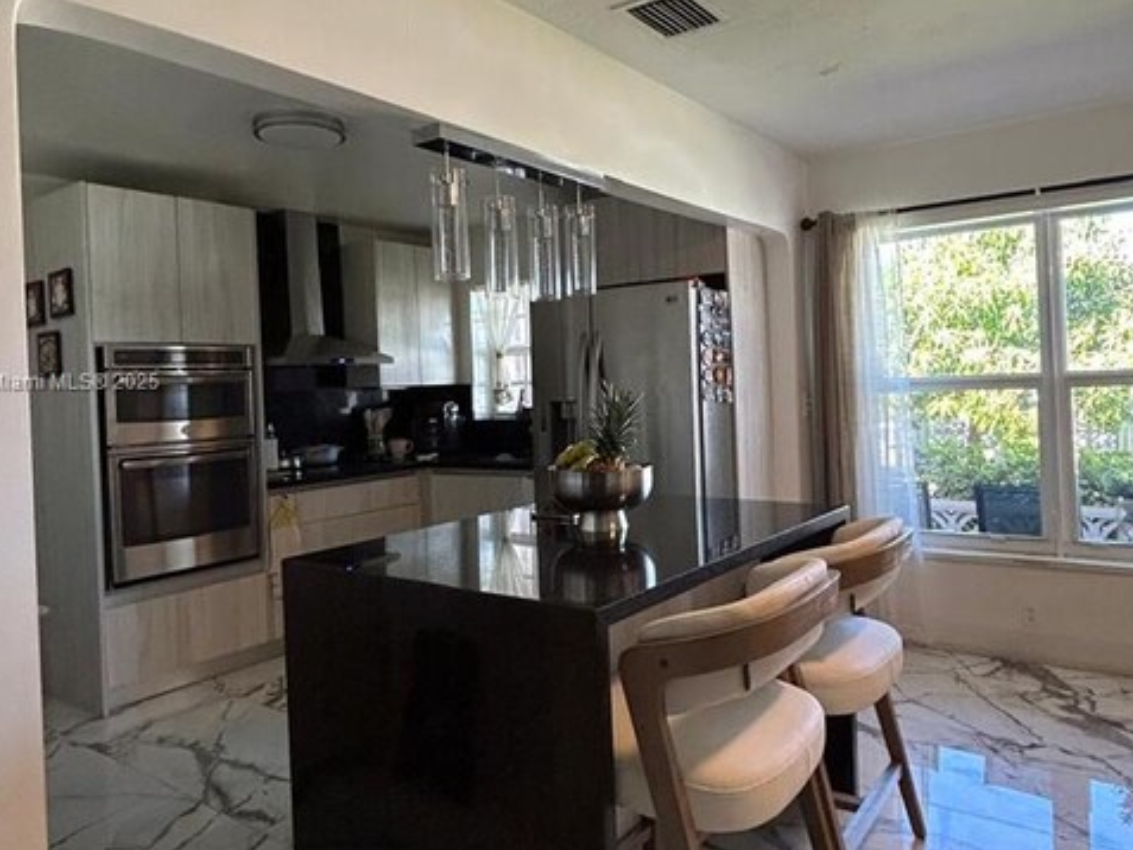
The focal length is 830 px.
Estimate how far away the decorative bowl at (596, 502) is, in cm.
218.4
